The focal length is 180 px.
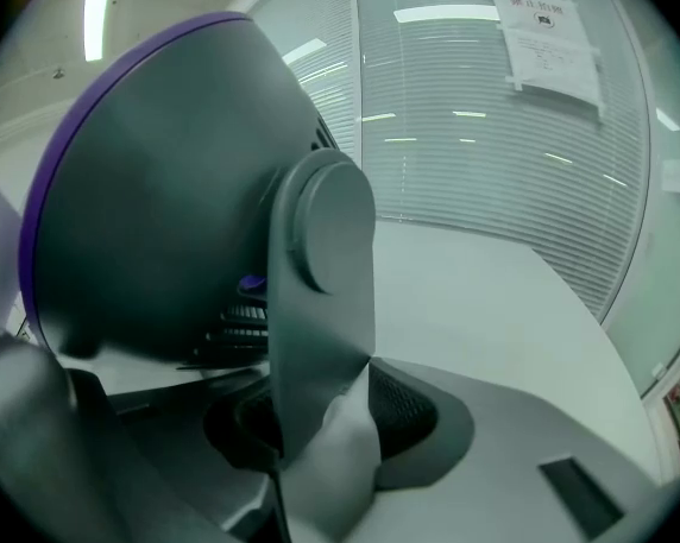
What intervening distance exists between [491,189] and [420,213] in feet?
0.812

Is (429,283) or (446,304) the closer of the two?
(446,304)

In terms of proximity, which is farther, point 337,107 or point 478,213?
point 337,107

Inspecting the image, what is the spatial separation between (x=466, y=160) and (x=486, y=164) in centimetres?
6.4

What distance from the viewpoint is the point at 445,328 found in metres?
0.156

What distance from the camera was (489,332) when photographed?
141 millimetres

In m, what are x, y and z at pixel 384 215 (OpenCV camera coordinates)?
(0.171, -0.215, 0.663)

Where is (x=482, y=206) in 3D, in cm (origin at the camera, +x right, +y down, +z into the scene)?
(45.1, -20.8, 46.7)

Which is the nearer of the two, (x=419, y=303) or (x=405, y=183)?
(x=419, y=303)

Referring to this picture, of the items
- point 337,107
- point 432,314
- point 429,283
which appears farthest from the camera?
point 337,107

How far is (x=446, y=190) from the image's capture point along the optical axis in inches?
20.21

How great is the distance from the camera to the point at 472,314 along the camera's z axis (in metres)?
0.167

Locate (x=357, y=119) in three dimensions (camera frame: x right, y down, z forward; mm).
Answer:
(66, -572, 557)

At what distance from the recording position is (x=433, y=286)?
0.733 feet

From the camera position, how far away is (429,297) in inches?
7.97

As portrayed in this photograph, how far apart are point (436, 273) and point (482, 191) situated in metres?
0.437

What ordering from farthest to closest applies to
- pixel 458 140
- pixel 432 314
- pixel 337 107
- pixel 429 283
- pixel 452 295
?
pixel 337 107 → pixel 458 140 → pixel 429 283 → pixel 452 295 → pixel 432 314

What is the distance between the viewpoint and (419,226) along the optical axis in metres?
0.571

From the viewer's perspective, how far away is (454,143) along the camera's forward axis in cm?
44.1

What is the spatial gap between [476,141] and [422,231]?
0.340 m

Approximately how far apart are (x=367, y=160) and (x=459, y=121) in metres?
0.344

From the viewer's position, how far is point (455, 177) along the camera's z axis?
481 millimetres

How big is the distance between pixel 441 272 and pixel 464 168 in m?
0.447
